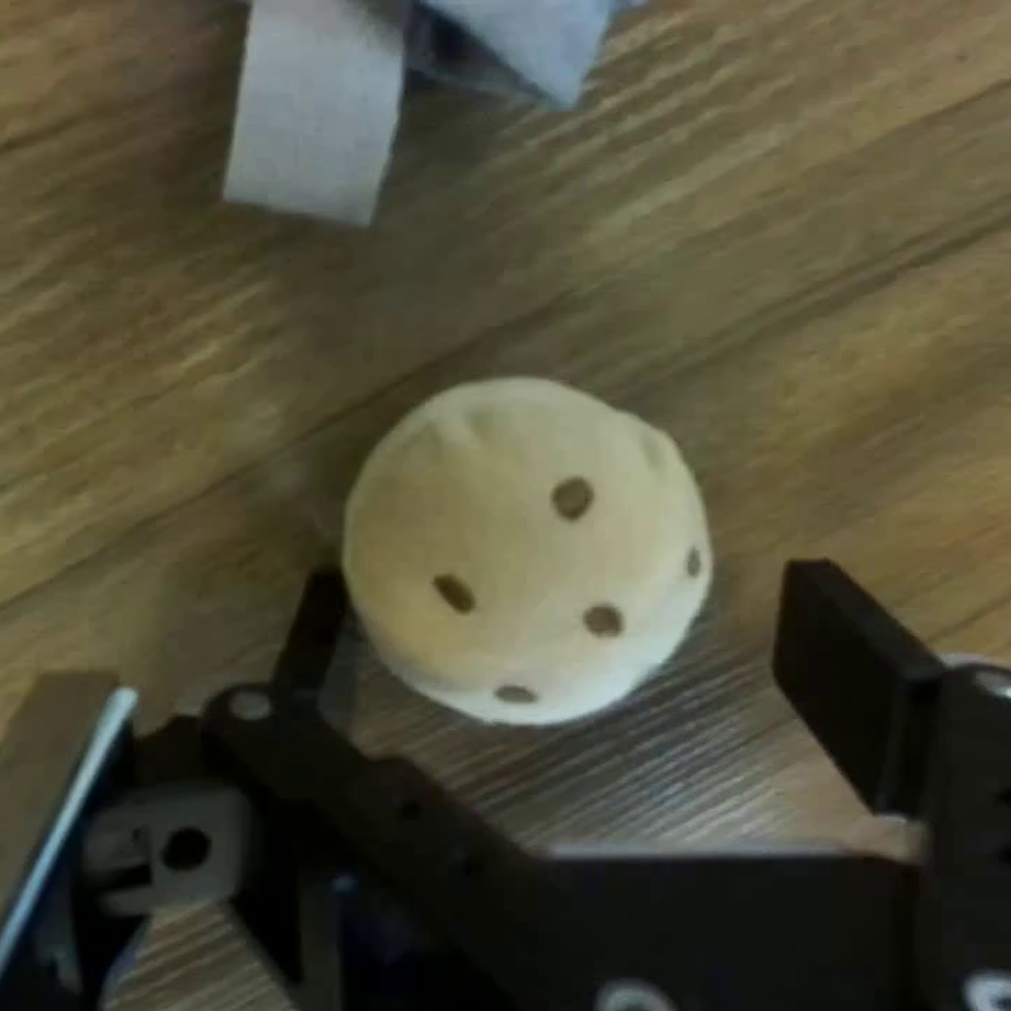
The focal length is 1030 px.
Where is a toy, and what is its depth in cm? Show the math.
Location: (524, 552)
Endpoints: (447, 705), (600, 400)
Apparent size = sqrt((600 - 447)^2 + (705 - 400)^2) = 341 px
Actual size: about 4.6 cm
Distance from the camera = focal length * actual size / apparent size = 1030 * 4.6 / 341 = 13.9 cm
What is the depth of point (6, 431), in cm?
14.2
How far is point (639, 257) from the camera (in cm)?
15.4
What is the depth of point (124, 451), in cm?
14.8
